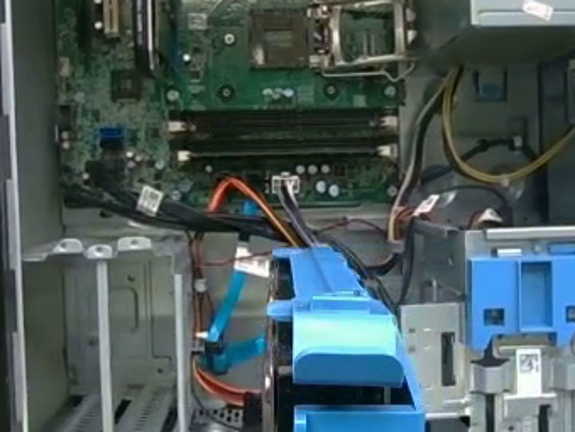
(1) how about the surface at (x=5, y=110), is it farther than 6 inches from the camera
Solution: Yes.
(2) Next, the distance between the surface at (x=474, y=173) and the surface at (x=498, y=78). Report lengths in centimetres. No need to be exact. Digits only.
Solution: 9
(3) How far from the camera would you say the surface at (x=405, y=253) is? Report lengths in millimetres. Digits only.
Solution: 426
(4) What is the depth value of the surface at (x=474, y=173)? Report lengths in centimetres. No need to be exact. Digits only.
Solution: 45
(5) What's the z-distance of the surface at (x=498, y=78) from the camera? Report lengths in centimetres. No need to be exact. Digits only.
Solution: 50
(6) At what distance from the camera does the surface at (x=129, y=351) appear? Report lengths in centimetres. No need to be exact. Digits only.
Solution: 50
